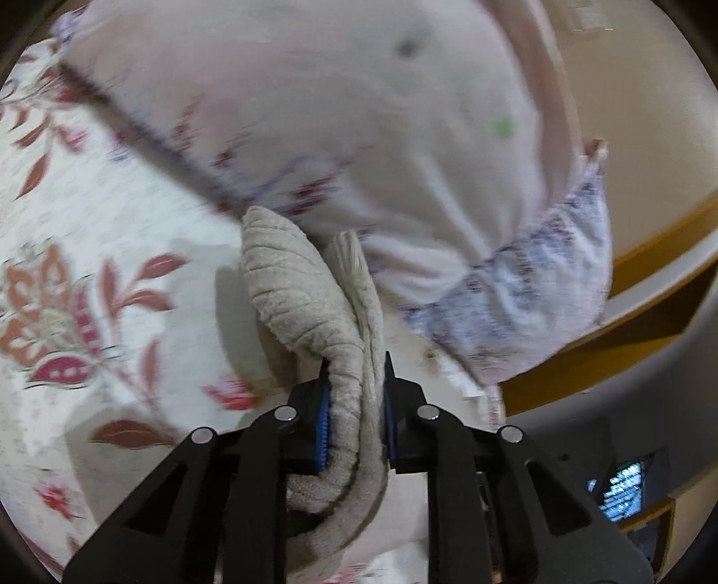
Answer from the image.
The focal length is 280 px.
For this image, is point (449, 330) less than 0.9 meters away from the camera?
yes
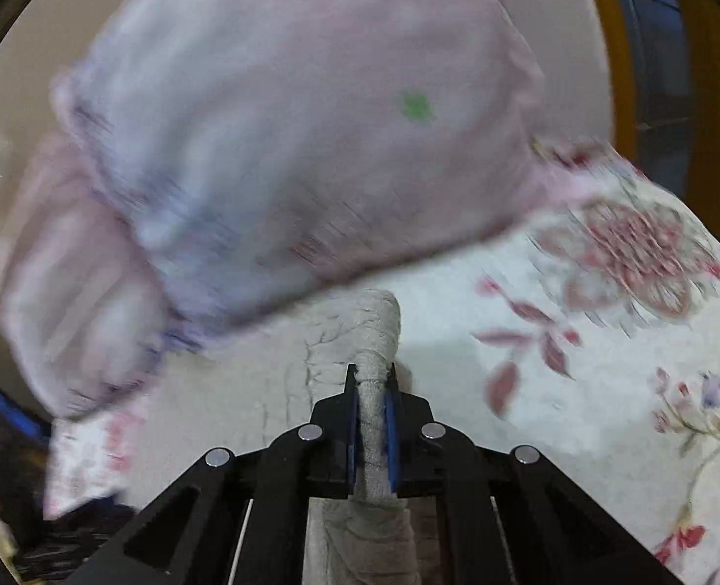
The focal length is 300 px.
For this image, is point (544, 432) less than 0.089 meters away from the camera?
no
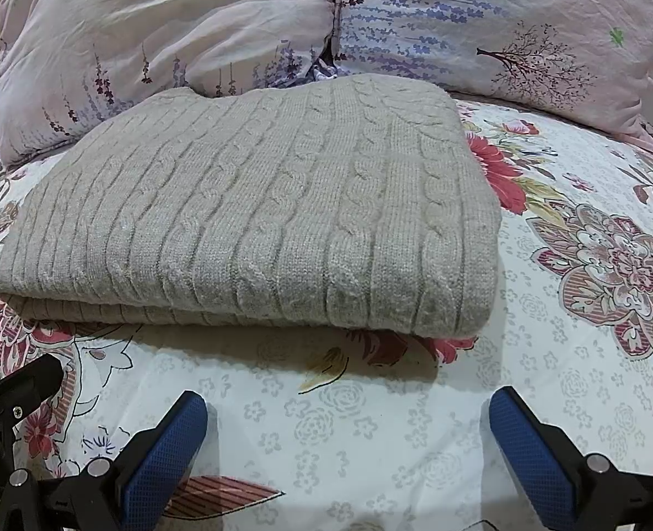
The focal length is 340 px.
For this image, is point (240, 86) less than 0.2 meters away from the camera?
no
